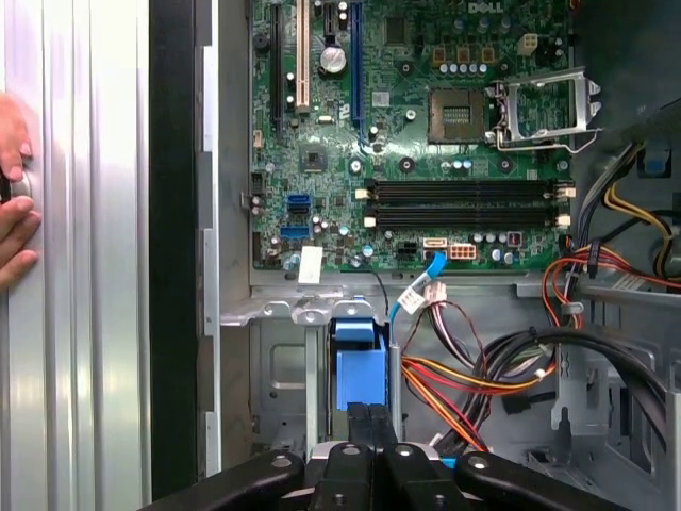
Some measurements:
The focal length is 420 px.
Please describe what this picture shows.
The picture shows a gripper above an opened computer case containing a green motherboard and bundled cables, with a person's hand resting on a ribbed silver surface at the left.
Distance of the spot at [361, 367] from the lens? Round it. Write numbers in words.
Eighteen centimetres.
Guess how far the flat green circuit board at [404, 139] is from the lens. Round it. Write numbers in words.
Thirty-two centimetres.
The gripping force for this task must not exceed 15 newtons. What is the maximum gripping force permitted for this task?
15 newtons
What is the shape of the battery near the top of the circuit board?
The battery is round and flat, like a coin.
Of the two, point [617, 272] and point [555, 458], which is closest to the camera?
Point [617, 272].
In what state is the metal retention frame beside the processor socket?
Open
